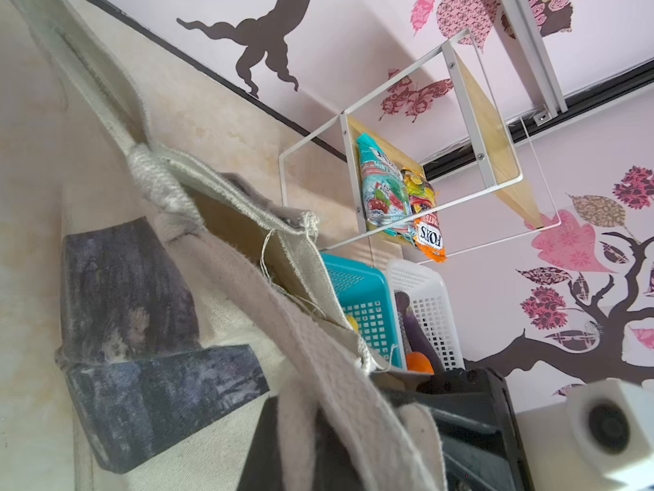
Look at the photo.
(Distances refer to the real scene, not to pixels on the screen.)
| distance between the spot at pixel x=478, y=460 and the spot at pixel x=149, y=48 | 59.0 cm. |
| distance between the spot at pixel x=461, y=237 and the spot at pixel x=581, y=303 | 27.4 cm. |
| distance between the spot at pixel x=273, y=83 and the spot at pixel x=558, y=231 | 68.6 cm. |
| the spot at pixel x=26, y=457 observed depth | 26.0 cm. |
